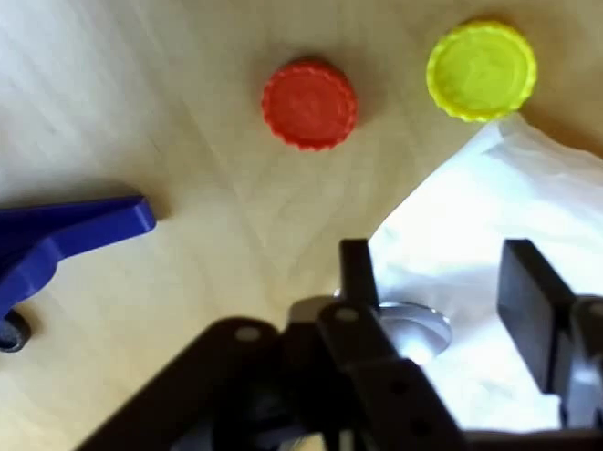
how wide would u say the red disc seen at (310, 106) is Close to 3.2 centimetres.
